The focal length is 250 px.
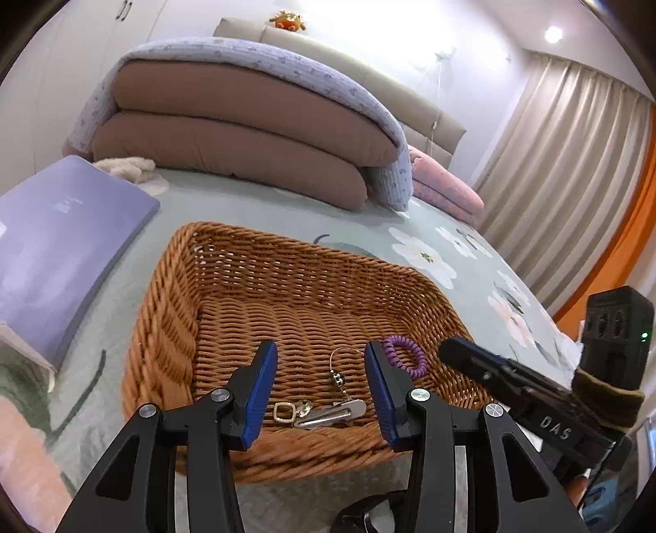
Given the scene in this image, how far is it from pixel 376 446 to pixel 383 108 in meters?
0.571

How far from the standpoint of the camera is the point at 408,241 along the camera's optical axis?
0.573 meters

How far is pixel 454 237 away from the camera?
87.4 cm

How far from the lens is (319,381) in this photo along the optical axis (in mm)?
190

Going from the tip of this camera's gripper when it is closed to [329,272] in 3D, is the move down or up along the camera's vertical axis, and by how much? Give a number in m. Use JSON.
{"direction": "up", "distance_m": 0.043}

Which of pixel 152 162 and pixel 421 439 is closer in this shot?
pixel 421 439

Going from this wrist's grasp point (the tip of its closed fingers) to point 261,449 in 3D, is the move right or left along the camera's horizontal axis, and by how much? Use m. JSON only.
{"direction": "left", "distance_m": 0.027}

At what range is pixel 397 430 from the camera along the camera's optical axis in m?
0.066

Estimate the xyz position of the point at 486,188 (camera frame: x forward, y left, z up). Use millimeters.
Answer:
(1782, -1431, 808)

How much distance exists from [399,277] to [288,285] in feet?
0.425

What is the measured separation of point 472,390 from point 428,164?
1.162 m

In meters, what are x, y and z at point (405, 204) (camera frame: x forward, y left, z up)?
(0.671, -0.235, 0.217)

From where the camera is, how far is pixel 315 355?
0.207 metres

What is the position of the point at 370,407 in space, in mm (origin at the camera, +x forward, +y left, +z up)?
(185, -38, -102)

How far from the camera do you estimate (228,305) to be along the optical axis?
211mm

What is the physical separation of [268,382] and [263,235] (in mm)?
147

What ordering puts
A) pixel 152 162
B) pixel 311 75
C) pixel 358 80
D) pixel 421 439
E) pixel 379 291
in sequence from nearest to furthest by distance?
pixel 421 439 < pixel 379 291 < pixel 152 162 < pixel 311 75 < pixel 358 80

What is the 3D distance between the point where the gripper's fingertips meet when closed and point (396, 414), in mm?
65

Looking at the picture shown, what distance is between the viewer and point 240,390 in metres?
0.082

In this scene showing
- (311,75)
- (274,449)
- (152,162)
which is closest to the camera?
(274,449)

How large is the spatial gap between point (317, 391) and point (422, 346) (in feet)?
0.473

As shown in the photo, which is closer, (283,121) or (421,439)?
(421,439)

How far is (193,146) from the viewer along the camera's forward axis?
36.4 centimetres

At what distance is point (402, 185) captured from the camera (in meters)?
0.614

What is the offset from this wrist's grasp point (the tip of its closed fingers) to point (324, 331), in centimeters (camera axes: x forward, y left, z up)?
(10.4, -0.2, -1.3)

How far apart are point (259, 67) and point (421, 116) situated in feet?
5.022

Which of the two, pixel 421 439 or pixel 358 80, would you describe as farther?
pixel 358 80
